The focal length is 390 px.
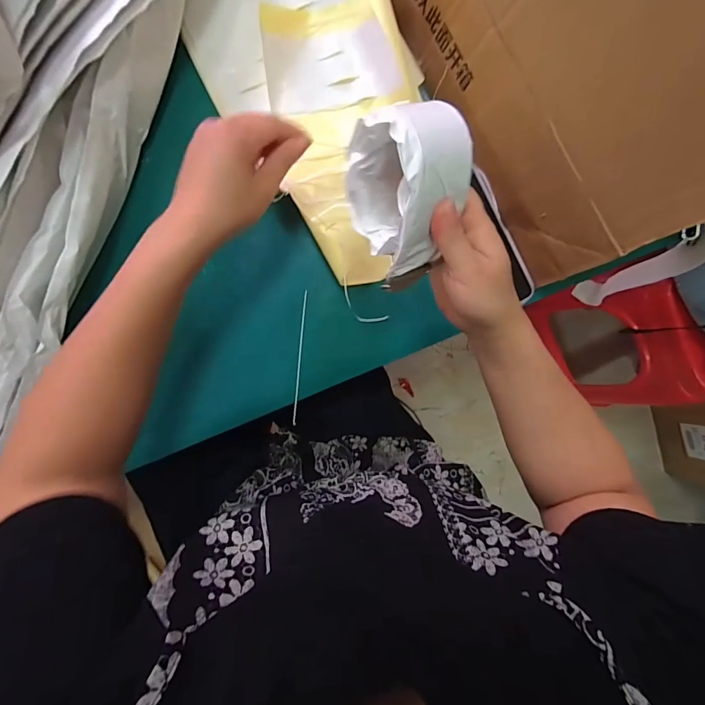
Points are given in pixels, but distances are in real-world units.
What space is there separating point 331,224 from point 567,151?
22.0cm

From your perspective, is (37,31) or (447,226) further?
(37,31)

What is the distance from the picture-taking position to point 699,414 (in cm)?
110.2

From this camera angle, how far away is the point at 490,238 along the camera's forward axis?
26.9 centimetres

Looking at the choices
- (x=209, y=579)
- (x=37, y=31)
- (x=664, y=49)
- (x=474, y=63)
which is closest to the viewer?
(x=209, y=579)

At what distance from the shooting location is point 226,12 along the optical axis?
391 millimetres

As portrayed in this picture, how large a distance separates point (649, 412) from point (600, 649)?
4.505 feet

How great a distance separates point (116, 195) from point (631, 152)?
17.70 inches

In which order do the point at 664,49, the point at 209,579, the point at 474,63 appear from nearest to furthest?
the point at 209,579
the point at 664,49
the point at 474,63

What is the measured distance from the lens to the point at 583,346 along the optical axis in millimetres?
1310

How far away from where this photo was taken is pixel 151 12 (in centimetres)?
35.7

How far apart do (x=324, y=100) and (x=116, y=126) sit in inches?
7.89

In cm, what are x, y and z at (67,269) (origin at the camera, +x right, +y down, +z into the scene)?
(-25.3, -7.4, 34.4)

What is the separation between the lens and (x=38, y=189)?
0.344 m

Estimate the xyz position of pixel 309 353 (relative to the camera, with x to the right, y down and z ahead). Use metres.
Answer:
(-0.046, 0.001, 0.418)

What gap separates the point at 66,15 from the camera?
0.313m

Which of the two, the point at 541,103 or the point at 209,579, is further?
the point at 541,103

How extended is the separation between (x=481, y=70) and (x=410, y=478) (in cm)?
37.9

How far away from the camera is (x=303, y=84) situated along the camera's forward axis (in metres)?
0.400

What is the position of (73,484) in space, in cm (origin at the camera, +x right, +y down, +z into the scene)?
(-18.7, 8.9, 26.2)

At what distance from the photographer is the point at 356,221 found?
306 millimetres

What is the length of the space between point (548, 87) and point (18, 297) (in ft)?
1.620
